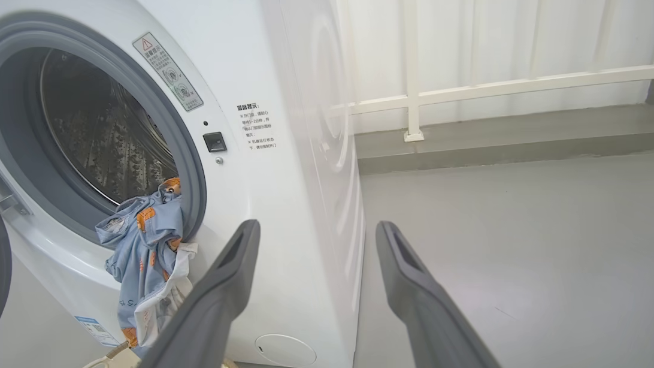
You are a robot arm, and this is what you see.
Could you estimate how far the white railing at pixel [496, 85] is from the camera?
I'd estimate 98.8 cm.
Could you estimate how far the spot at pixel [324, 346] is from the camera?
I'd estimate 46.3 cm.
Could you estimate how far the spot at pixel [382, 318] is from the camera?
I'd estimate 60.6 cm.
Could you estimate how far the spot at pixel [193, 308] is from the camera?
I'd estimate 6.4 cm.
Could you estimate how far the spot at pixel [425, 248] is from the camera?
I'd estimate 76.3 cm.
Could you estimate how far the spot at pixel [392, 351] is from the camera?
I'd estimate 54.5 cm.
